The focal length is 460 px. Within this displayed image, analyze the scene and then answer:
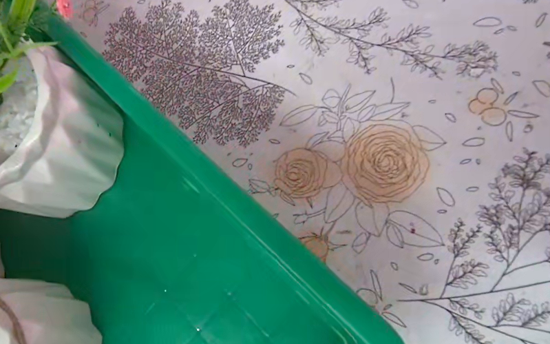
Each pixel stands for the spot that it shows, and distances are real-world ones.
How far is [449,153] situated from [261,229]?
109mm

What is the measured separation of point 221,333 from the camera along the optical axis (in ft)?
0.832

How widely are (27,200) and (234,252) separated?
11.8 centimetres

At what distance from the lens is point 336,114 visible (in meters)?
0.271

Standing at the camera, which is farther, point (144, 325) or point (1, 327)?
point (144, 325)

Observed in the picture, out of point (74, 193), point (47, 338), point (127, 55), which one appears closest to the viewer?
point (47, 338)

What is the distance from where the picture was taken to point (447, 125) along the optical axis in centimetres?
26.3

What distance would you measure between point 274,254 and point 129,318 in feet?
0.380

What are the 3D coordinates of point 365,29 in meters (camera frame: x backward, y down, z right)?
(-0.279, -0.072, 0.045)

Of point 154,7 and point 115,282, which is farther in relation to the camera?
point 154,7

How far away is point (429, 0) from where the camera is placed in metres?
0.277

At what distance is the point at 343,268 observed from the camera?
25.4 centimetres

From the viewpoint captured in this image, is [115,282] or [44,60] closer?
[44,60]

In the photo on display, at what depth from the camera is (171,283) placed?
26.3 centimetres

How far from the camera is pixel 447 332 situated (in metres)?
0.244

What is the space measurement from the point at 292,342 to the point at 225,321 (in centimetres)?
3.6

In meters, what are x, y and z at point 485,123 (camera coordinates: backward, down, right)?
(-0.260, -0.021, 0.095)

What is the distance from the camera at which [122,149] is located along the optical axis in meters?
0.278

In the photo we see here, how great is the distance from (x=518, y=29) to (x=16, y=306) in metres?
0.278

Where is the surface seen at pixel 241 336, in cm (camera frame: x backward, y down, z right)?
(-25.2, 8.2, -2.0)

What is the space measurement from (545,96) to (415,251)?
8.9 cm

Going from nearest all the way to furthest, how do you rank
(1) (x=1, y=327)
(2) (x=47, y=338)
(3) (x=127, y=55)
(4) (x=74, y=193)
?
(1) (x=1, y=327)
(2) (x=47, y=338)
(4) (x=74, y=193)
(3) (x=127, y=55)

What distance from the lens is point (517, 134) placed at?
0.258 m
